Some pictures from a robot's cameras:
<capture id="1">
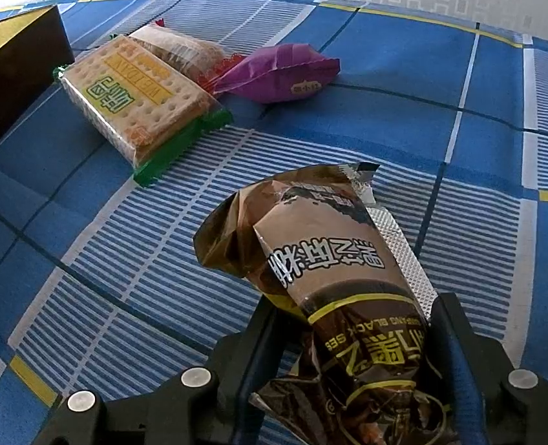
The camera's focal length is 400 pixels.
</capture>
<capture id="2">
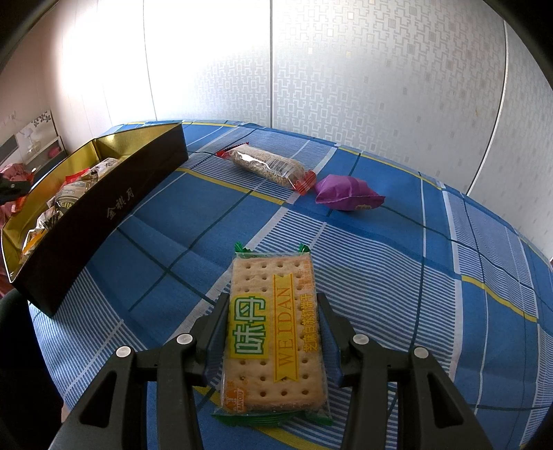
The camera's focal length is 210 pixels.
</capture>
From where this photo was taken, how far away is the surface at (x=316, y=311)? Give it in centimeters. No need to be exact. About 10 cm
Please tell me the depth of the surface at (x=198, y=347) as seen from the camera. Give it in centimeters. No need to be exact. About 7 cm
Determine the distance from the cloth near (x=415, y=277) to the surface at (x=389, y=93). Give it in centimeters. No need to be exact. About 27 cm
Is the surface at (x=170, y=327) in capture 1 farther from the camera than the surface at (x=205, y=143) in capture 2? No
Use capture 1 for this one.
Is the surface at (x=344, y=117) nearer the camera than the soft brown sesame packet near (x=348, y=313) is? No
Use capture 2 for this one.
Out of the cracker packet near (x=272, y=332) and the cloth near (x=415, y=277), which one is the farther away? The cloth
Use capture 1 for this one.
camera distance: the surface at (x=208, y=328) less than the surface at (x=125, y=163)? Yes
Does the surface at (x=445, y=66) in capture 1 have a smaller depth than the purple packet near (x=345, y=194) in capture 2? No
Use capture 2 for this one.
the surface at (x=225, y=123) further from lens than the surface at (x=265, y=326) Yes
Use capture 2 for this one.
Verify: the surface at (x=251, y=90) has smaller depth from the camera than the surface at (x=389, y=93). No
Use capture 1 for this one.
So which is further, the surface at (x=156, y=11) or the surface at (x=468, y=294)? The surface at (x=156, y=11)
